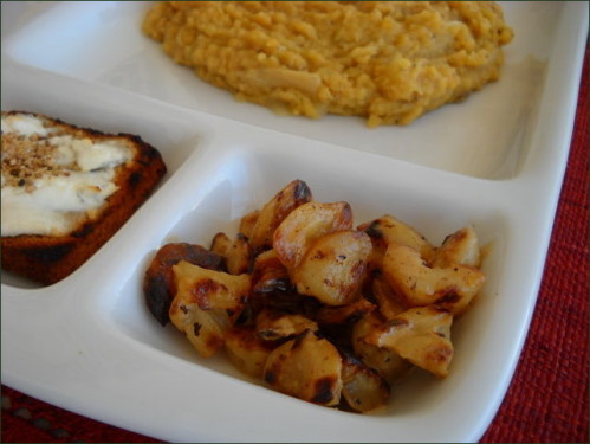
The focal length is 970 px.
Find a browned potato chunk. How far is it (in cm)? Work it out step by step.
Location: (430, 280)
Opposite edges: (383, 265), (475, 294)
Span in the image = √((475 − 383)² + (294 − 265)²) = 96 px
Physical span ≈ 2.8 cm
Depth = focal length × physical span ÷ span in the image = 970 × 2.8 ÷ 96 = 28.3 cm
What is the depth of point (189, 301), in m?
0.281
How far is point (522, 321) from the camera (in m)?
0.276
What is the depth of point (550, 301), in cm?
33.6
